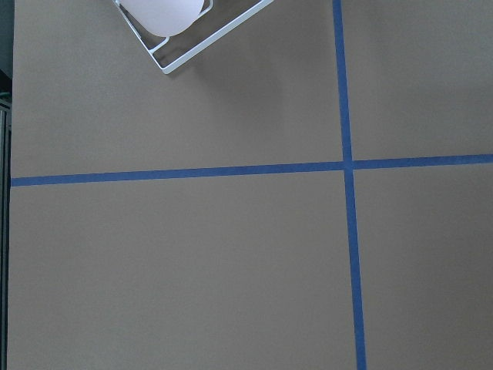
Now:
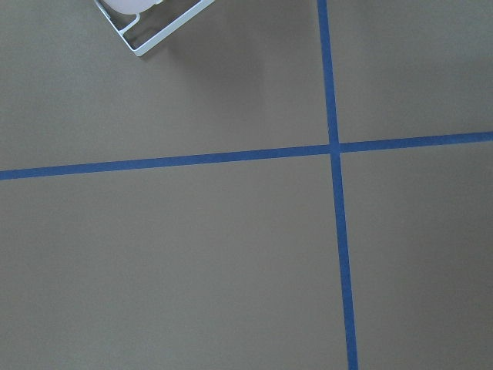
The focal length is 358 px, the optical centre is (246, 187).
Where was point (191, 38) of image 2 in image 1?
[215, 59]
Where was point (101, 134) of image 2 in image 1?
[127, 145]
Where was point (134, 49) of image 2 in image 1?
[162, 67]
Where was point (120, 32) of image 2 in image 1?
[150, 51]
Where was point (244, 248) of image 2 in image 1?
[259, 257]
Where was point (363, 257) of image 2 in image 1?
[373, 269]
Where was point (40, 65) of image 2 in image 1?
[73, 79]
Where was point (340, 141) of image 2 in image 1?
[354, 158]
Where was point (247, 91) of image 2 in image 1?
[267, 109]
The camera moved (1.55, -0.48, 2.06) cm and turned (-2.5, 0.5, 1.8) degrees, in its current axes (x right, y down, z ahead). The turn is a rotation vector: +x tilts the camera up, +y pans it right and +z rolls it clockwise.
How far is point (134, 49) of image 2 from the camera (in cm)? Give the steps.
Match in image 1: (162, 67)
Lens distortion: small
Without the rotation = (162, 67) rotated by (2.5, -0.5, -1.8) degrees = (153, 52)
Shift in x = 153 - 134 = 19 px
Pixels from centre = 153 - 246 = -93 px
Depth = (focal length * move right - pixels from centre * move ahead) / shift = (358 * 1.55 - (-93) * 2.06) / 19 = (554.9 - (-191.58)) / 19 = 746.48 / 19 = 39.3 cm
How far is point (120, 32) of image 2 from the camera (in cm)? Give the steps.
Match in image 1: (150, 51)
Lens distortion: small
Without the rotation = (150, 51) rotated by (2.5, -0.5, -1.8) degrees = (140, 36)
Shift in x = 140 - 120 = 20 px
Pixels from centre = 140 - 246 = -106 px
Depth = (focal length * move right - pixels from centre * move ahead) / shift = (358 * 1.55 - (-106) * 2.06) / 20 = (554.9 - (-218.36)) / 20 = 773.26 / 20 = 38.7 cm
